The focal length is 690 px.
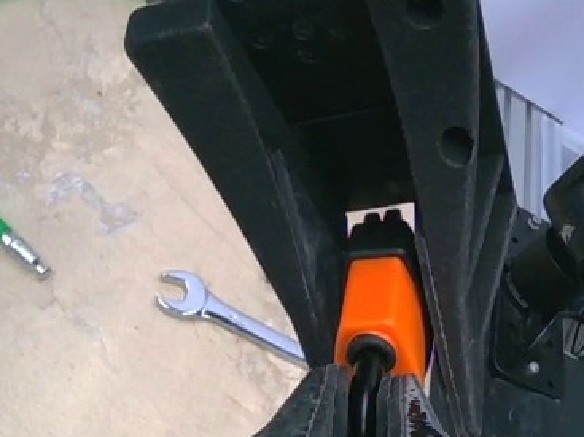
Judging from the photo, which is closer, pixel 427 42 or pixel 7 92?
pixel 427 42

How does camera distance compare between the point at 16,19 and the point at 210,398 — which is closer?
the point at 210,398

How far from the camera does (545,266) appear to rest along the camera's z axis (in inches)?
21.10

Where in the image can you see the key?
(363, 434)

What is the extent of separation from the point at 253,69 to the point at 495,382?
1.358 feet

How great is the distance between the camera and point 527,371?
521 mm

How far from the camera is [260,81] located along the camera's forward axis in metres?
0.175

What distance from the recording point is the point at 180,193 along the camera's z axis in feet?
1.669

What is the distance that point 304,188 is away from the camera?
183 millimetres

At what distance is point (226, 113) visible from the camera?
0.165 metres

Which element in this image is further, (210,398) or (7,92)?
(7,92)

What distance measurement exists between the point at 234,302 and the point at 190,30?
0.333 meters

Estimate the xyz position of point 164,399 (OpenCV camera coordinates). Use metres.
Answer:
(-0.073, 0.106, 0.411)

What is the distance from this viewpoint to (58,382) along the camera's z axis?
0.394 meters

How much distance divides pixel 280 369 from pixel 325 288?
0.934 feet

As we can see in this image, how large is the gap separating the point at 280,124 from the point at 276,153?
0.041 ft

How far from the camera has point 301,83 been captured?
178 millimetres

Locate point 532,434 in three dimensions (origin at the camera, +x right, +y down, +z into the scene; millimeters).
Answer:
(183, 165, 492)
